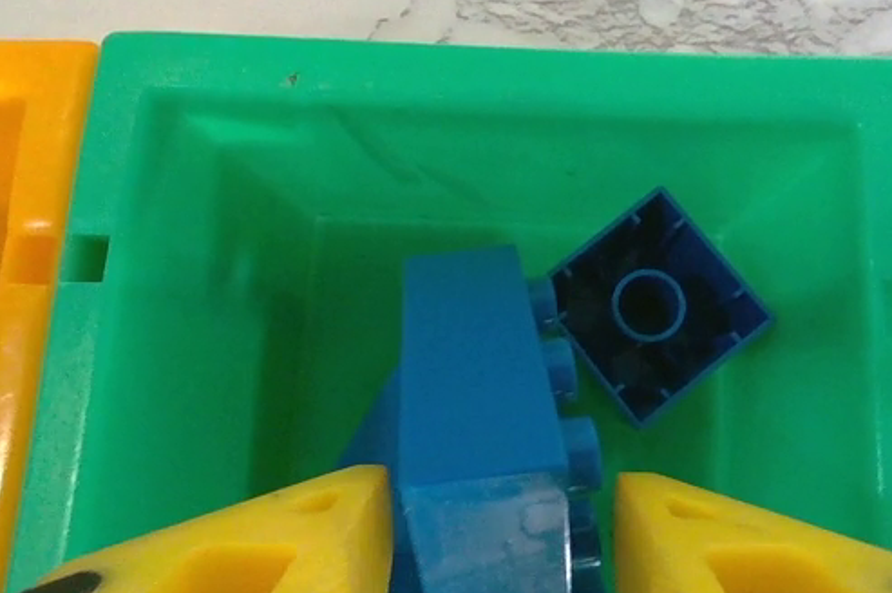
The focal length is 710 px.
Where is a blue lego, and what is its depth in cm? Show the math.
Position in the image: (654, 306)
Opposite edges: (587, 358), (717, 252)
Size in pixels = √((717 − 587)² + (358 − 252)²) = 168 px
Physical size ≈ 3.0 cm
Depth = focal length × physical size / size in pixels = 710 × 3.0 / 168 = 12.7 cm
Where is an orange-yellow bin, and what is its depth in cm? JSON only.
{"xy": [2, 103], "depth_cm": 10.8}
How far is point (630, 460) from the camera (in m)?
0.162
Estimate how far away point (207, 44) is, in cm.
10.5
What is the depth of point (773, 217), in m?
0.125
